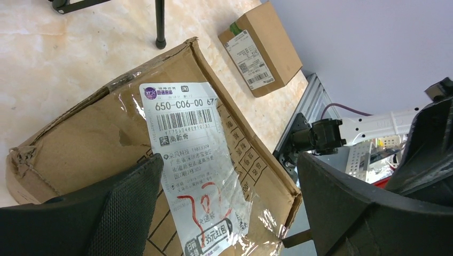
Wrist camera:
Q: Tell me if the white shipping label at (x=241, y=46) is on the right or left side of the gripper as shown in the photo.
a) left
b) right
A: b
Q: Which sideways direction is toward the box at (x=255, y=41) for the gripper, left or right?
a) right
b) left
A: a
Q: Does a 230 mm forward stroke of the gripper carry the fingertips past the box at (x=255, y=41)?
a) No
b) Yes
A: a
